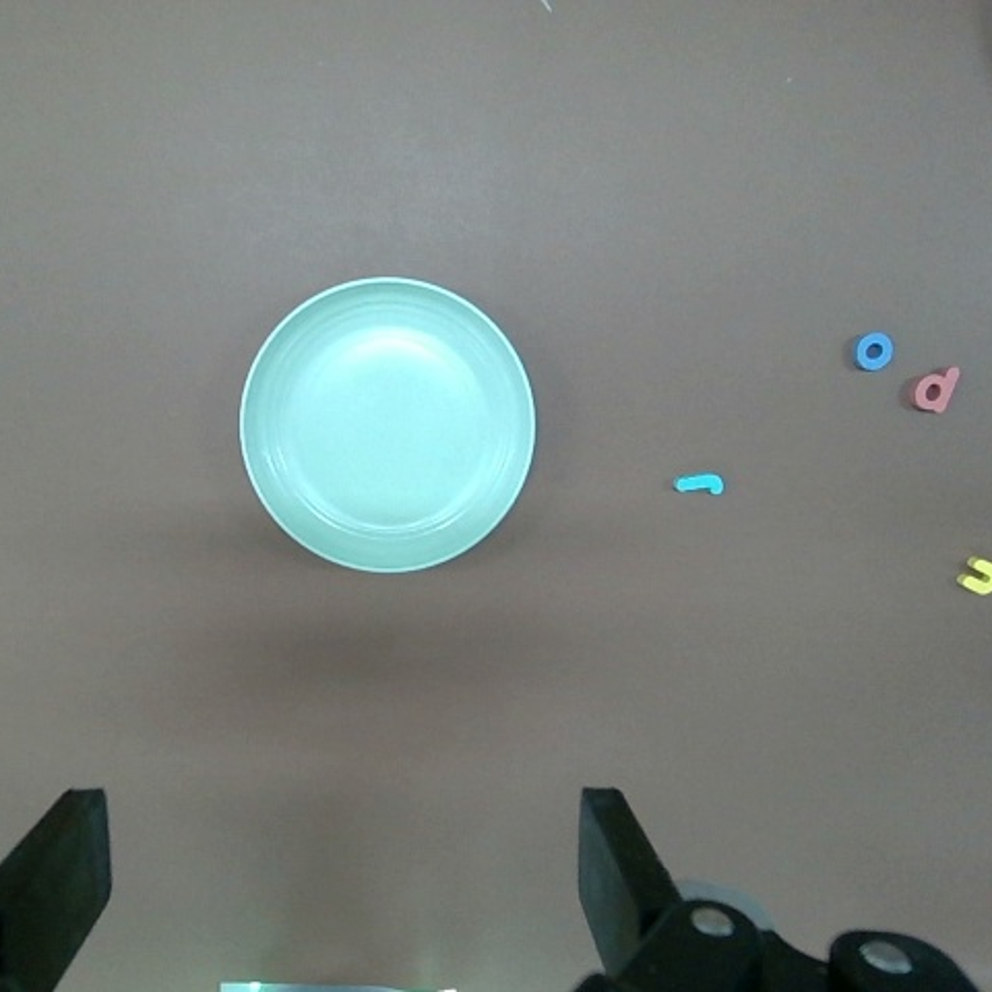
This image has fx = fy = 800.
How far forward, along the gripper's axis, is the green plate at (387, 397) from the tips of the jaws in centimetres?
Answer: 39.7 cm.
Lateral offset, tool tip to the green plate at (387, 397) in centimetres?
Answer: Right 0.3 cm.
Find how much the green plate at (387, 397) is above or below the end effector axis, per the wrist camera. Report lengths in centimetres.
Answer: Up 10.1 cm.
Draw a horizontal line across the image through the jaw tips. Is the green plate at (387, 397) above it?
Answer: Yes.
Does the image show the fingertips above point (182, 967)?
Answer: Yes.
